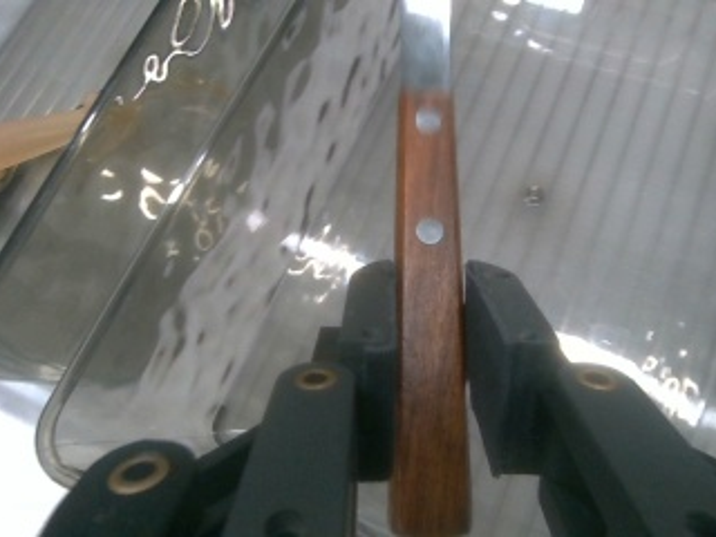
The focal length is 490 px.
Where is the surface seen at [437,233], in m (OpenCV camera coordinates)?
(0.015, -0.006, 0.088)

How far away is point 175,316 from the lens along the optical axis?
0.426ft

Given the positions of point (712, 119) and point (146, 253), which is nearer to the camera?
point (146, 253)

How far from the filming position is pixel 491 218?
0.599 ft

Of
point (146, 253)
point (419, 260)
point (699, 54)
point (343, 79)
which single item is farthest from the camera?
point (699, 54)

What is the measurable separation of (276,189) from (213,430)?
8.8 centimetres

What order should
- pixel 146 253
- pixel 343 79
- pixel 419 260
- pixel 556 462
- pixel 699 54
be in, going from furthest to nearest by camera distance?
pixel 699 54 → pixel 343 79 → pixel 146 253 → pixel 419 260 → pixel 556 462

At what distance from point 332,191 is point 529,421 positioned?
14.2 cm

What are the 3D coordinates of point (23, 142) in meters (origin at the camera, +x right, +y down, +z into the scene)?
(-0.135, -0.051, 0.204)

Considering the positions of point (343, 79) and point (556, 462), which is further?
point (343, 79)

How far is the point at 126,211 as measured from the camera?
147mm

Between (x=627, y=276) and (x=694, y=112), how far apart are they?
0.076m

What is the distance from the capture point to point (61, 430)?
0.105 metres

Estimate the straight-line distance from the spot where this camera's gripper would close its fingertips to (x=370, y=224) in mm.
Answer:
82

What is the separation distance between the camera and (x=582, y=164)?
0.604 feet

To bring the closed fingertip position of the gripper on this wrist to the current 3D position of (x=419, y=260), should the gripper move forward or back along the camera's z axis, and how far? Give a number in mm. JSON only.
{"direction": "back", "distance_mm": 25}

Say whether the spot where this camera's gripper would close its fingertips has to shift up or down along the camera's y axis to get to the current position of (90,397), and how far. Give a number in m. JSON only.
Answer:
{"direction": "down", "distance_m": 0.022}

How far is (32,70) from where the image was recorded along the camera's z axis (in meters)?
0.238

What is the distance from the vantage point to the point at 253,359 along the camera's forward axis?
0.180 metres

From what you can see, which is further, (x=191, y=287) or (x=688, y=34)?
(x=688, y=34)

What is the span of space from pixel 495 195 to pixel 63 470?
0.514 feet

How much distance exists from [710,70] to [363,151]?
14.5 centimetres

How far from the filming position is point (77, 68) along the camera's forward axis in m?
0.234

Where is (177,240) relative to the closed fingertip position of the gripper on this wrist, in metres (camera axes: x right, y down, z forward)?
(-0.058, -0.013, 0.008)

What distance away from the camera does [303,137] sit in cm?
15.7

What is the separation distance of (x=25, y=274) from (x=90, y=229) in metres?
0.020

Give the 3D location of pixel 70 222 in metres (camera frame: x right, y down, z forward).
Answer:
(-0.075, -0.012, 0.131)
